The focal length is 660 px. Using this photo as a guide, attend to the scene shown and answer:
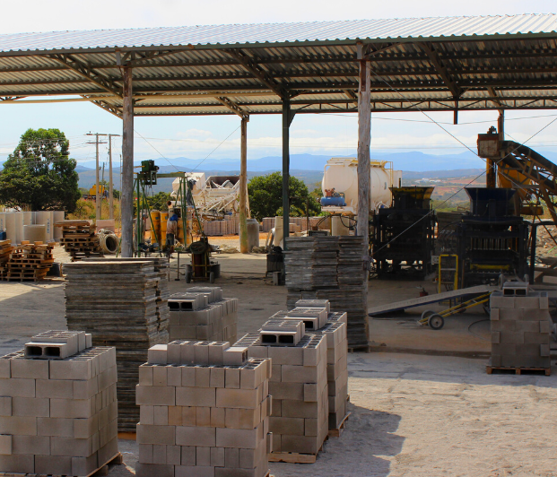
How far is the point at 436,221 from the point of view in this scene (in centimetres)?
2255

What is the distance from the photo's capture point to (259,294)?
18.8 m

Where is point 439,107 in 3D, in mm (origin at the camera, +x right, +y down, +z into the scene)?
(5731, -4663, 23179)

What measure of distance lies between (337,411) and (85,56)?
13.2m

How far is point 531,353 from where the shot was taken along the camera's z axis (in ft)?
33.1

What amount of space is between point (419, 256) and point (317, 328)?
1458 centimetres

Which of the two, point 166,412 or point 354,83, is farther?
point 354,83

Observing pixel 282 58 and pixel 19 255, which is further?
pixel 19 255

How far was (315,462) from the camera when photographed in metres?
6.80

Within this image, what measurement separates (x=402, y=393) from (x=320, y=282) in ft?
10.4

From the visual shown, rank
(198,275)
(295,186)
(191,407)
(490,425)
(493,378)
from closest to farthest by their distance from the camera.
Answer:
(191,407)
(490,425)
(493,378)
(198,275)
(295,186)

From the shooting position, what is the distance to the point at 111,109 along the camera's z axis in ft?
80.2

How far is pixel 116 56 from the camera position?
15336mm

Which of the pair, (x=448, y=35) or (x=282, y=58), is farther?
(x=282, y=58)

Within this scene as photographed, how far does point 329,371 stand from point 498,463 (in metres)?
2.02

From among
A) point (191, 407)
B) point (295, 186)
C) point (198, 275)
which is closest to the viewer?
point (191, 407)

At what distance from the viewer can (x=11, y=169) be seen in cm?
5189

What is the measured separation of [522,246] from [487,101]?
9332mm

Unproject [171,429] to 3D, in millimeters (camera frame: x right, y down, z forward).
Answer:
(-971, 1736, 5970)

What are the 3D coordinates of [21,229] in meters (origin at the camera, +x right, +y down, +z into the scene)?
(-12.45, -0.41, 31.97)

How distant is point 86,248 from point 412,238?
12.5m

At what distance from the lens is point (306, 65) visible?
18504mm

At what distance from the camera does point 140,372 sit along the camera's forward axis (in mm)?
6091
